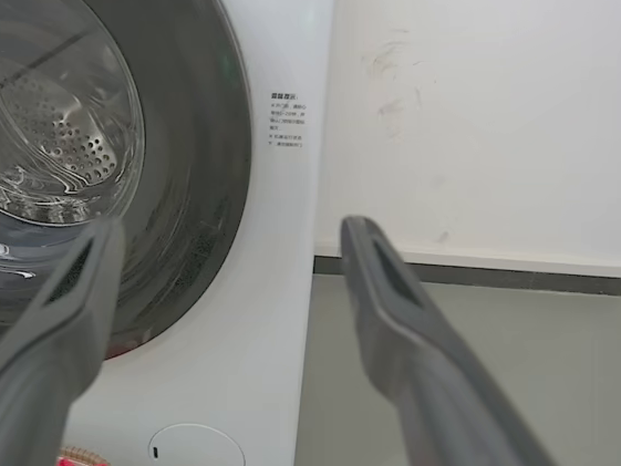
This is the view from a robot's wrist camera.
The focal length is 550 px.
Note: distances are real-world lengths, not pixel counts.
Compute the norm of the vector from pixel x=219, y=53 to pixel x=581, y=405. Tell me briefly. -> ~0.814 metres
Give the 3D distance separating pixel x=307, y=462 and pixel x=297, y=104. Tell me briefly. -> Looks like 0.517 metres.
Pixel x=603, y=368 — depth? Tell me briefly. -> 1.010 metres or so.
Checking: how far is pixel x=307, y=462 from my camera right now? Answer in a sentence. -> It's roughly 0.758 metres from the lens.
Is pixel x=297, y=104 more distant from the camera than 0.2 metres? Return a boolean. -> true
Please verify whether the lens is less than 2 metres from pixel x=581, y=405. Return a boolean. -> true
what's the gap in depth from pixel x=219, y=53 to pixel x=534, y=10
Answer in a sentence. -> My estimate is 0.589 metres.
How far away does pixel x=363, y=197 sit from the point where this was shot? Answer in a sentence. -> Pixel x=363, y=197 sits about 1.130 metres away.
